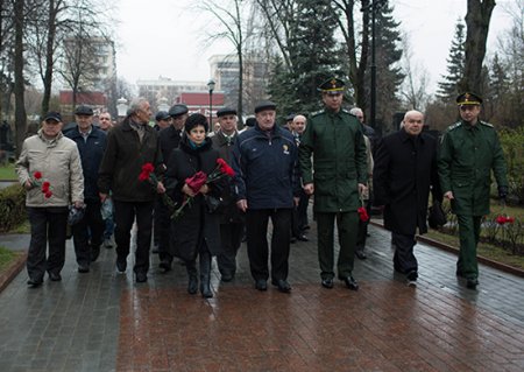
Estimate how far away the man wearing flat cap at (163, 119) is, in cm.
1024.2
